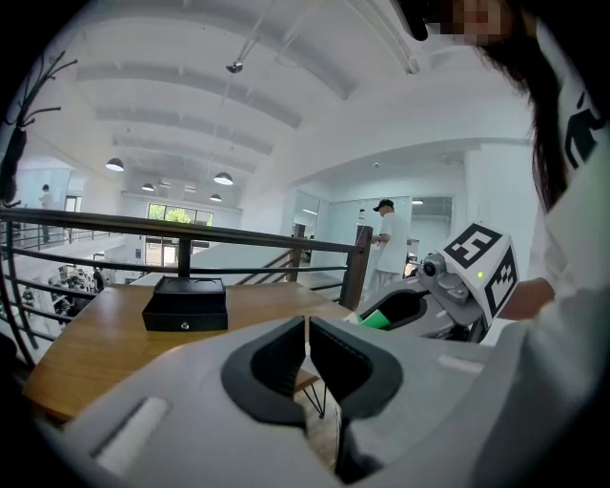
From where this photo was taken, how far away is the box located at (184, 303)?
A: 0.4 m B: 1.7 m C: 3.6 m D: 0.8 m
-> A
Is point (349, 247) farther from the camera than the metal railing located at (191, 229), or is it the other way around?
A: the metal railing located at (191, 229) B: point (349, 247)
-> B
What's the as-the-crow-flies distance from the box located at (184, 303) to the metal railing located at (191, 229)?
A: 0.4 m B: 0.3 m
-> A
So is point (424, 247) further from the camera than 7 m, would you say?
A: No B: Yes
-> A
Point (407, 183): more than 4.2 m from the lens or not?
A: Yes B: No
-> B
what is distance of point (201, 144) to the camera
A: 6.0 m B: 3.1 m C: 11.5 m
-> B
